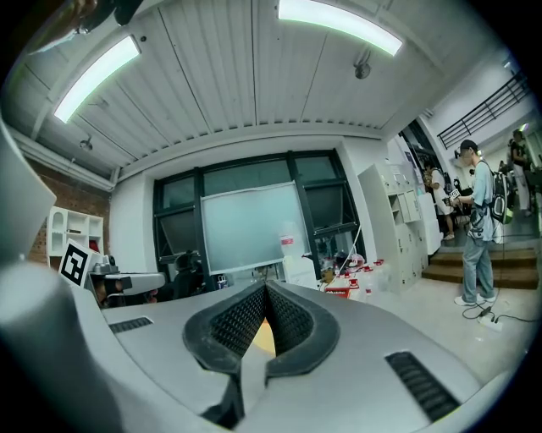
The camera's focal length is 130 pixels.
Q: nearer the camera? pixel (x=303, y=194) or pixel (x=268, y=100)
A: Pixel (x=268, y=100).
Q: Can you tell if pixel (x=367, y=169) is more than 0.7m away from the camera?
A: Yes.
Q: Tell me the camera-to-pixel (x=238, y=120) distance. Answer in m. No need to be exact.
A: 1.6m.
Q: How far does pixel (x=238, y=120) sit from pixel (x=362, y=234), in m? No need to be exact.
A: 2.7m.
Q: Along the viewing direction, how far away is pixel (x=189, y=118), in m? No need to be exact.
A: 1.3m.
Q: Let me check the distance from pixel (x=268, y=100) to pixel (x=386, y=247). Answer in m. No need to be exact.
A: 2.6m.
